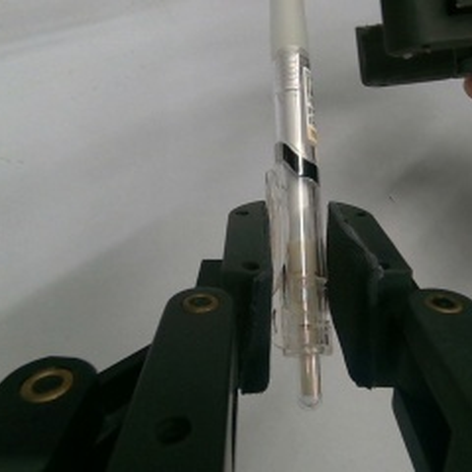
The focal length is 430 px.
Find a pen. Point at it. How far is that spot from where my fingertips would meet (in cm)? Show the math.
Where the fingertips would meet: pixel (305, 243), depth ≈ 11.2 cm
Pen: pixel (295, 227), depth ≈ 9.7 cm
Forward = object depth - fingertip depth = 9.7 - 11.2 = -1.5 cm
Right of the fingertips ≈ -0.3 cm
Down from the fingertips ≈ -0.4 cm
Straight-line distance = sqrt(forward^2 + right^2 + down^2) = sqrt((-1.5)^2 + (-0.3)^2 + (-0.4)^2) = 1.6 cm
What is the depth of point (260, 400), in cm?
15.3
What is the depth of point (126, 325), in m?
0.14
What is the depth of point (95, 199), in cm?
15.5
